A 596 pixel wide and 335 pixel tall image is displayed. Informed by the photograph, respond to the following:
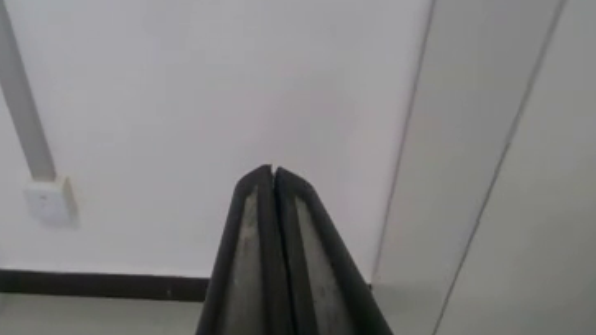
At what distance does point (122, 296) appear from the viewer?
93.6 cm

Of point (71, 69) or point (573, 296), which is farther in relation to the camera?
point (71, 69)

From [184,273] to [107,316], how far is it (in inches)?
6.39

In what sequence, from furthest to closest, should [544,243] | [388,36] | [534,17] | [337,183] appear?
[337,183] > [388,36] > [544,243] > [534,17]

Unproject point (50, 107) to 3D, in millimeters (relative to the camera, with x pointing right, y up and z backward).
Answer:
(-334, 82, -704)

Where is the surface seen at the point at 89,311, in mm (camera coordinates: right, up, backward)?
(-374, -257, -920)

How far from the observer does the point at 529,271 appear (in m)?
0.53

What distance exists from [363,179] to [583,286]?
0.32 metres

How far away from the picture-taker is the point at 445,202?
0.57 metres

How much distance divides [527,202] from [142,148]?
1.631 ft

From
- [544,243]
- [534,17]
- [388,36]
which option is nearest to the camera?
[534,17]

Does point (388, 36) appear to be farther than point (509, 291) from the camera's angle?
Yes

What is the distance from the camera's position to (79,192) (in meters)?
0.80

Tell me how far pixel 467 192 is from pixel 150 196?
47.7 centimetres

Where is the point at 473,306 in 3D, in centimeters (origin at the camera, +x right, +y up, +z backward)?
(17.5, -14.1, -56.2)

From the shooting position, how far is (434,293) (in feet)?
1.95

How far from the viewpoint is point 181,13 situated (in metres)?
0.64

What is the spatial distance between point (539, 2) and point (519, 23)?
0.03 meters

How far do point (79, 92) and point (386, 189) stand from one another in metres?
0.45

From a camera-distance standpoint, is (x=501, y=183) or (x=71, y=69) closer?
(x=501, y=183)

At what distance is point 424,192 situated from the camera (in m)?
0.65

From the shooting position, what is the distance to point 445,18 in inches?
23.21

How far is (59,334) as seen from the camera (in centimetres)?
88.4
